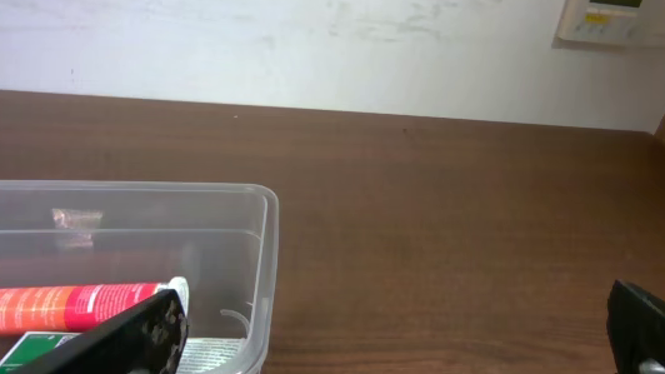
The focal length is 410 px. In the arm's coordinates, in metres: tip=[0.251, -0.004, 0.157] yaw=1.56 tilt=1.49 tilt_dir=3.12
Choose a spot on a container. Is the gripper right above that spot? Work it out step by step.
Container: at (75, 233)
Where the gripper would land: below the picture
Offset right in the picture ≈ -0.190 m
Offset up in the picture ≈ 0.140 m
Picture right, in the arm's axes = (cos(yaw), sin(yaw)) = (cos(1.56), sin(1.56)) = (0.011, 1.000)
Picture up, in the arm's axes = (-sin(yaw), cos(yaw)) = (-1.000, 0.011)
Move = offset right × picture right + offset up × picture up = -0.190 × (0.011, 1.000) + 0.140 × (-1.000, 0.011) = (-0.142, -0.188) m
New position = tip + move = (0.251, -0.004) + (-0.142, -0.188) = (0.109, -0.192) m
Length of the move = √((-0.142)² + (-0.188)²) = 0.236 m
Lined up (within 0.02 m)? 0.236 ≥ 0.02, so no
